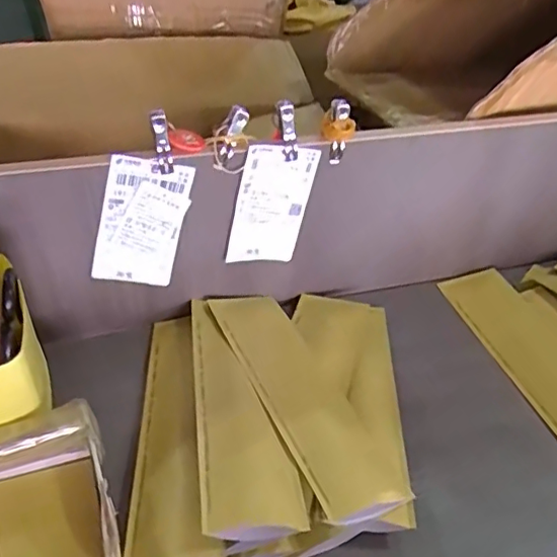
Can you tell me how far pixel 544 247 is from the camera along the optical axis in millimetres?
726

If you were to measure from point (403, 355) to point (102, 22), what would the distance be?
867mm

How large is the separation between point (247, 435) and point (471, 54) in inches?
32.03

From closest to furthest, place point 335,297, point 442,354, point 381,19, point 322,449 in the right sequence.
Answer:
point 322,449, point 442,354, point 335,297, point 381,19

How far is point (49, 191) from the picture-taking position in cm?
49.6

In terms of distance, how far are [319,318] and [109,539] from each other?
0.314 meters

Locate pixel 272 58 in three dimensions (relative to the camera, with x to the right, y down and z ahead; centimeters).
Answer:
(-1.0, -38.4, 99.3)

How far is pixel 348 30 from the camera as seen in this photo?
0.882m

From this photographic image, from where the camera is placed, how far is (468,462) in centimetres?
50.7

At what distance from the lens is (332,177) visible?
56.9 centimetres

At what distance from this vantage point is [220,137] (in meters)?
0.515

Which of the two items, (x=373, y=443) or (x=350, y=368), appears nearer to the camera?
(x=373, y=443)

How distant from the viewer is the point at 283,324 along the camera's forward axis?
0.612 metres

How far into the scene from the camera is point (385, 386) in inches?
21.63

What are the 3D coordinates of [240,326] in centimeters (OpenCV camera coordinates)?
(-4.0, 5.1, 59.8)

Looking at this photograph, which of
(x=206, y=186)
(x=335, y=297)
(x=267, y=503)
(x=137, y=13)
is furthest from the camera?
(x=137, y=13)

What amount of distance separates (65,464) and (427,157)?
0.436 m

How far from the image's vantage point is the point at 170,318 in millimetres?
624

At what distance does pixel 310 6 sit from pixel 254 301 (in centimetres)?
168.1

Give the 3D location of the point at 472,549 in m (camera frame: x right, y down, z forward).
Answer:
(0.154, 0.215, 0.453)

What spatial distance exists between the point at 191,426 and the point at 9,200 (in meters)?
0.251

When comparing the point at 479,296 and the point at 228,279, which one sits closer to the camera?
the point at 228,279

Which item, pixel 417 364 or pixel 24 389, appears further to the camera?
pixel 417 364
